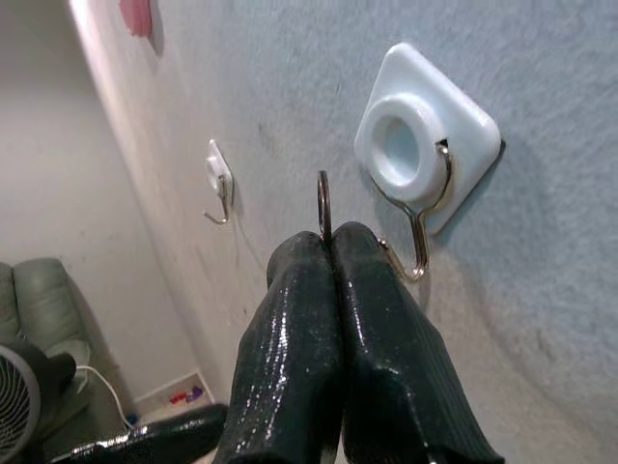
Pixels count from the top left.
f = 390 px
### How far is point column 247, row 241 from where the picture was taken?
12.6 inches from the camera.

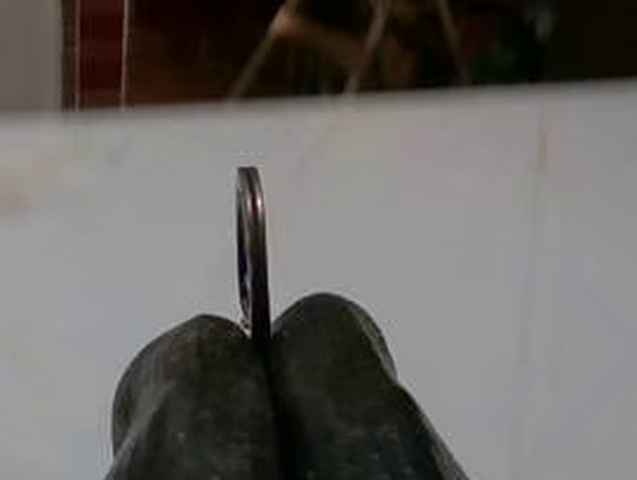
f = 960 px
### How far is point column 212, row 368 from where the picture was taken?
3.2 inches from the camera.

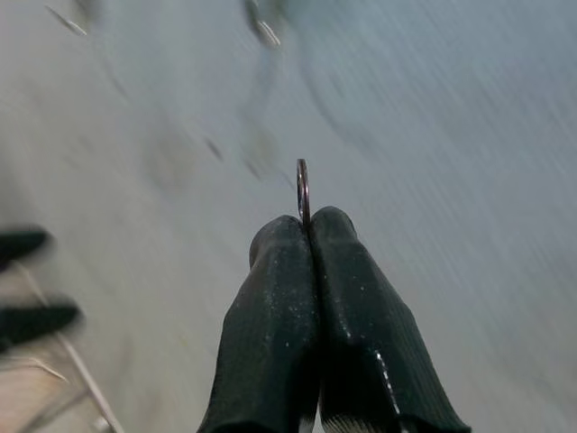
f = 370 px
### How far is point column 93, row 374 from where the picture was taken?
38.8 inches from the camera.

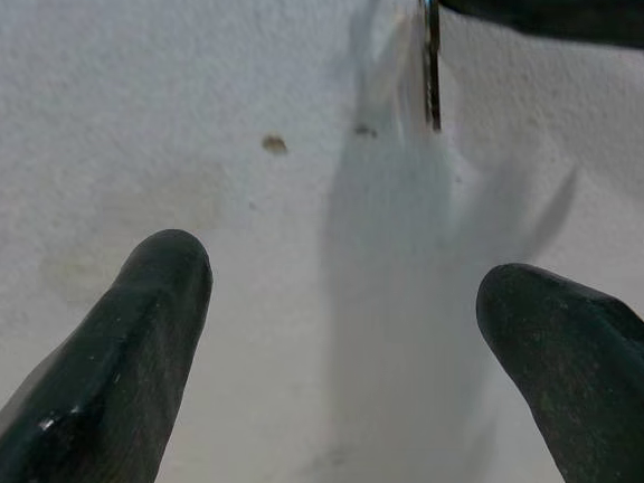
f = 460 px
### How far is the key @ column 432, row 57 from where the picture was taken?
5.9 inches from the camera.

